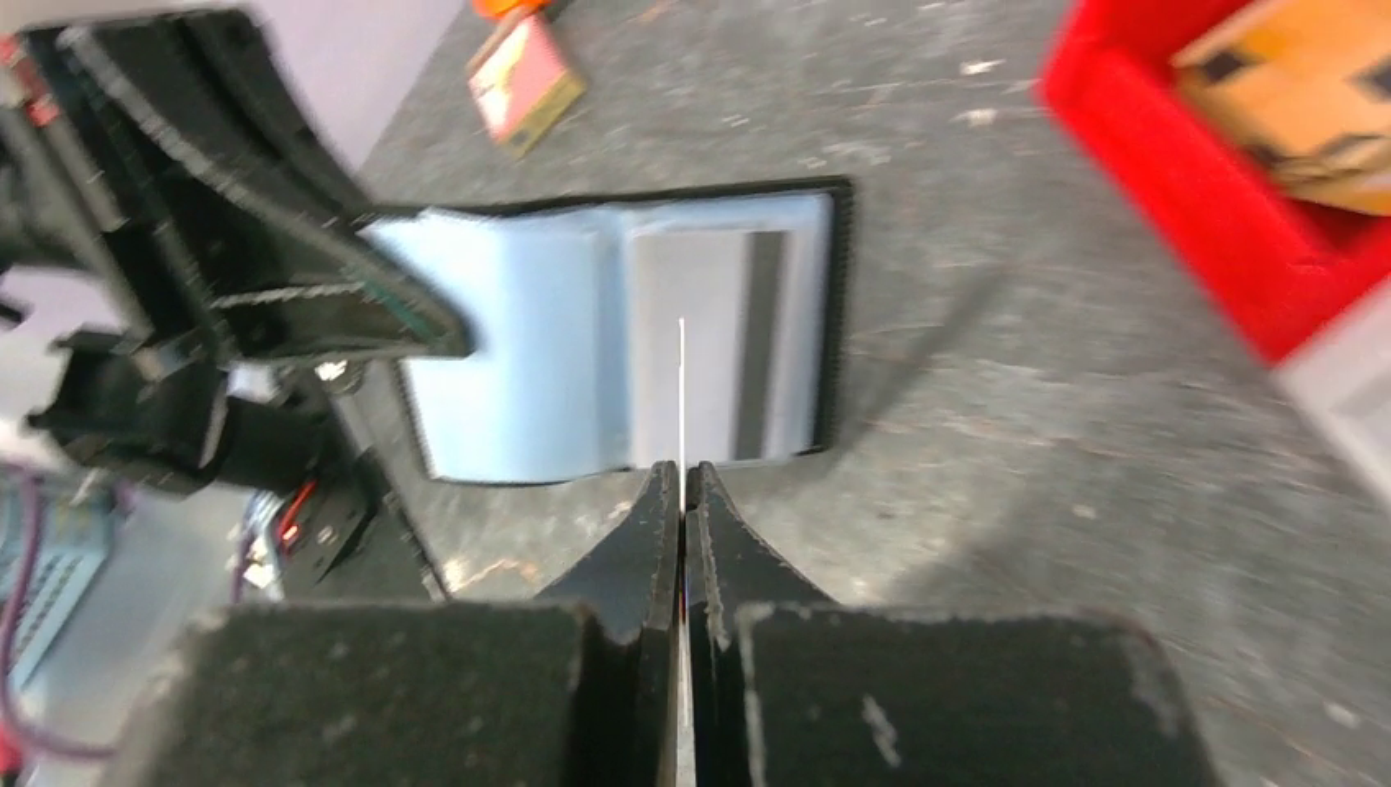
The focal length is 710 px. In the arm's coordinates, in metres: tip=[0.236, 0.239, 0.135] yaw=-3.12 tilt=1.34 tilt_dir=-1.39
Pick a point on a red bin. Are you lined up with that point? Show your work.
Red bin: pixel (1286, 258)
Spot straight below the gripper: (894, 562)
Offset right in the picture: about 0.121 m
Offset up in the picture: about 0.052 m
Picture right, in the arm's axes = (cos(yaw), sin(yaw)) = (cos(-3.12), sin(-3.12)) = (-1.000, -0.022)
Picture up, in the arm's axes = (-sin(yaw), cos(yaw)) = (0.022, -1.000)
Move = offset right * picture right + offset up * picture up = 0.121 * (-1.000, -0.022) + 0.052 * (0.022, -1.000) = (-0.120, -0.055) m
Goal = tip + move = (0.236, 0.239) + (-0.120, -0.055) = (0.116, 0.184) m
Distance to move = sqrt((-0.120)^2 + (-0.055)^2) = 0.132 m
Lined up (within 0.02 m)? 0.132 >= 0.02, so no
